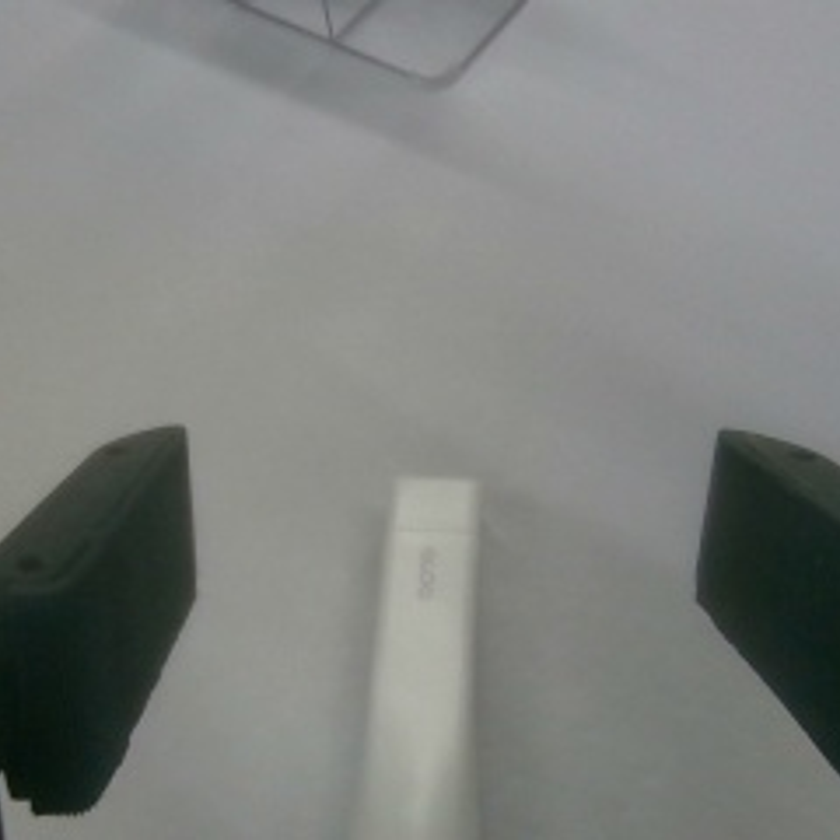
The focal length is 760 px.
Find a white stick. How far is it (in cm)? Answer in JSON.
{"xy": [425, 666], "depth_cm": 14.1}
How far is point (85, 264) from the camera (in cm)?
22.1
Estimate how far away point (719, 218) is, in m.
0.20
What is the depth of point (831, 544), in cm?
7.3
